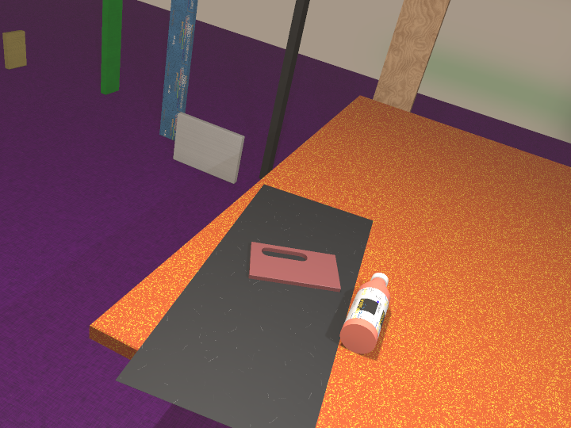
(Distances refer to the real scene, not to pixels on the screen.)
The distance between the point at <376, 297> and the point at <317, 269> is 14 centimetres.
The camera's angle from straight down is 59 deg.
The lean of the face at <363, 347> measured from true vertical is 0 deg.
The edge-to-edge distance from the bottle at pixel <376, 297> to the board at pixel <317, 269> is 3 centimetres.
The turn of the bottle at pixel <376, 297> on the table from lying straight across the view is 69 deg.
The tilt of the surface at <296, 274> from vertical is 90 deg.
